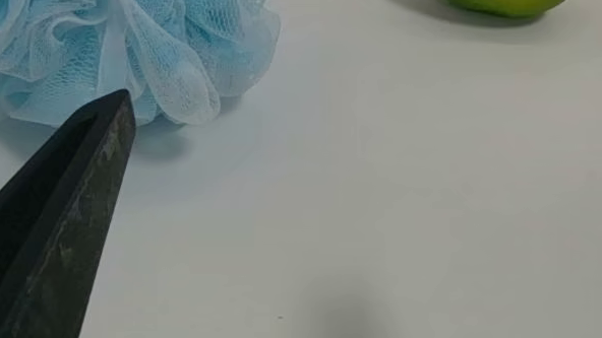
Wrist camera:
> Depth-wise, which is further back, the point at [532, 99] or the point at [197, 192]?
The point at [532, 99].
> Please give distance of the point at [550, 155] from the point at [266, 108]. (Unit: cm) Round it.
12 centimetres.
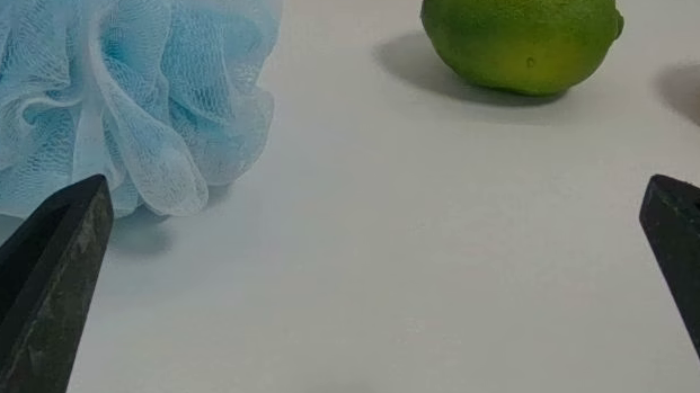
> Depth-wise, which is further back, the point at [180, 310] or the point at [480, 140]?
The point at [480, 140].
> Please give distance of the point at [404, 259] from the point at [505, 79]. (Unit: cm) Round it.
11 centimetres.
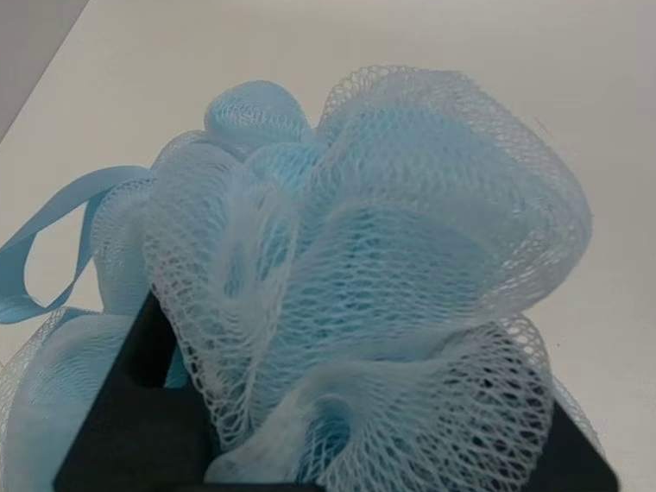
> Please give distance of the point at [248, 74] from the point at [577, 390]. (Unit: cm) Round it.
34 centimetres.
